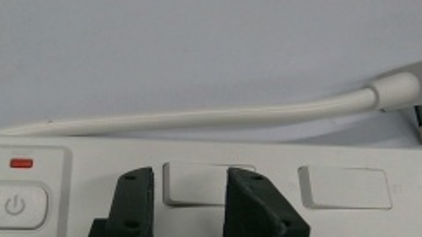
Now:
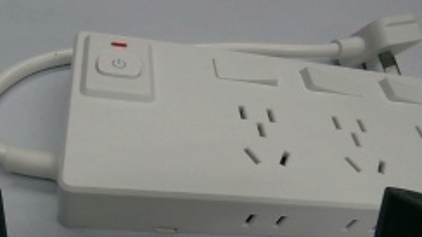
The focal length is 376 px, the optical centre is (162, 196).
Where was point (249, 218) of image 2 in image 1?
out of view
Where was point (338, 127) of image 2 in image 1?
out of view
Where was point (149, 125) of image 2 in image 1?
out of view
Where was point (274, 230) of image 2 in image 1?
out of view
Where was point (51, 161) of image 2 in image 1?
out of view
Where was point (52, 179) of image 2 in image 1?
out of view
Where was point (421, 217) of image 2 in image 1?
on the gripper
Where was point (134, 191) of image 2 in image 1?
out of view
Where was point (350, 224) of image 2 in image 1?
out of view
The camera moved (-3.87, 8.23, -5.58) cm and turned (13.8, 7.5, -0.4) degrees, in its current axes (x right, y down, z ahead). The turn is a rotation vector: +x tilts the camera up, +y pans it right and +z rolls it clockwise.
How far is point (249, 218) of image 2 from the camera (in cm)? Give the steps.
Same point in image 1: out of view, so can't triangulate
Estimated depth ~ 14.5 cm
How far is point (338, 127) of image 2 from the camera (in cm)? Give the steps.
Same point in image 1: out of view, so can't triangulate
Estimated depth ~ 16.4 cm
